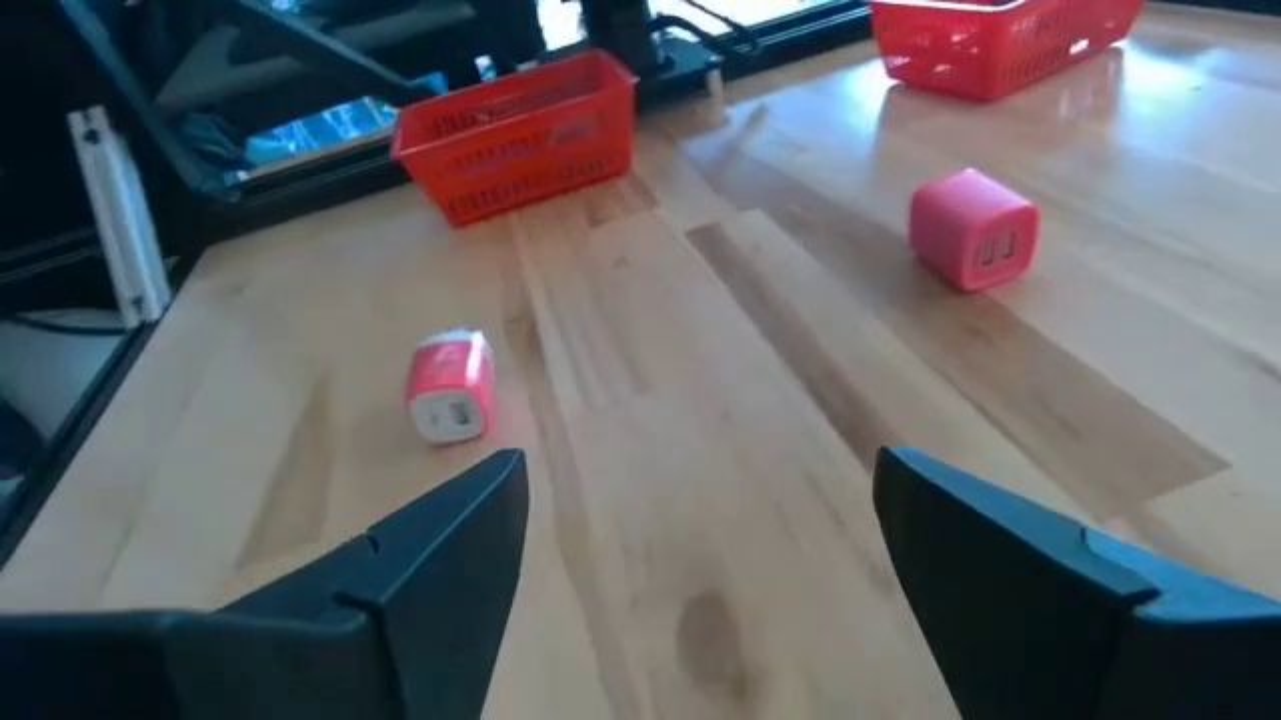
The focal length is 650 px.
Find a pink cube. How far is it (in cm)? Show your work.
Location: (971, 219)
Endpoints: (912, 196), (1027, 265)
Size in the image = sqrt((1027 - 912)^2 + (265 - 196)^2) = 134 px
Physical size ≈ 5.2 cm
Depth = focal length * physical size / size in the image = 650 * 5.2 / 134 = 25.2 cm
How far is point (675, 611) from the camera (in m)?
0.181
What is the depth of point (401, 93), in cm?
47.6
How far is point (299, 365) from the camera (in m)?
0.328
